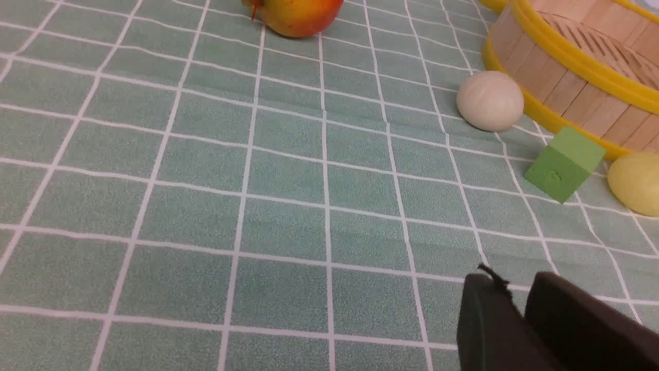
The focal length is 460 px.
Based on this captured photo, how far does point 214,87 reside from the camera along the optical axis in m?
0.310

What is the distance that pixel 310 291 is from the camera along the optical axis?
0.227m

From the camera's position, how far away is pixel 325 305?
0.224 m

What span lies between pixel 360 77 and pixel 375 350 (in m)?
0.225

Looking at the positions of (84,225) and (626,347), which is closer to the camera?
(626,347)

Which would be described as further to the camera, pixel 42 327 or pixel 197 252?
pixel 197 252

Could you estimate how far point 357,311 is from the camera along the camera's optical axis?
0.746 feet

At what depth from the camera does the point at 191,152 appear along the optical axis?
266 mm

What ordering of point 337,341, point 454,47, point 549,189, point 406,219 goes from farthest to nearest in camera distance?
point 454,47, point 549,189, point 406,219, point 337,341

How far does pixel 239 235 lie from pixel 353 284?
0.209 ft

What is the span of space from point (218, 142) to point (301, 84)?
0.304 ft

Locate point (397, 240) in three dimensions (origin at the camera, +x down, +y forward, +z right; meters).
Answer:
(0.028, 0.265, 0.038)

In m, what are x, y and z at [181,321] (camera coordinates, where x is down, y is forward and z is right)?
(0.056, 0.199, -0.064)

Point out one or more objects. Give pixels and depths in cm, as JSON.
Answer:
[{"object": "off-white bun", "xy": [489, 100], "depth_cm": 35.6}]

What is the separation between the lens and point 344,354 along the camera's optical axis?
0.689ft

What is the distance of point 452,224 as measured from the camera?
0.287m

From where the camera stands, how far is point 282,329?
21.0 cm

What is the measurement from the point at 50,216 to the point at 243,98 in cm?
14.0
